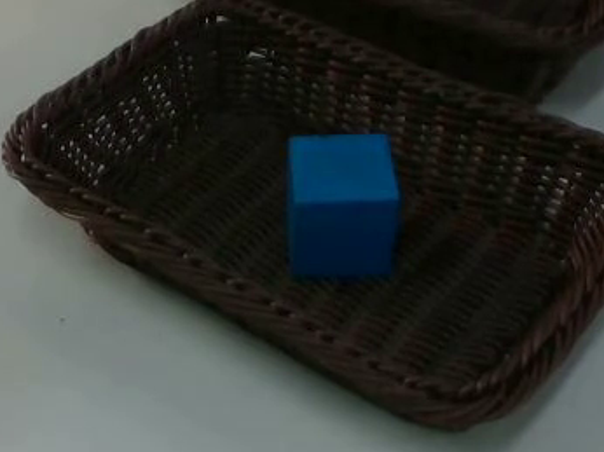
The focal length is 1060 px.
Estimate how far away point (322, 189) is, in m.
0.50
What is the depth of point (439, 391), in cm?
42.8
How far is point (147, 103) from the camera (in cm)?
58.9
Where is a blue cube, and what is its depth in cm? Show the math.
Location: (346, 206)
Opposite edges: (343, 135), (343, 278)
Apparent size = 278 - 135 = 143 px
Actual size ≈ 6.9 cm
Distance from the camera = focal length × actual size / apparent size = 1060 × 6.9 / 143 = 51.1 cm
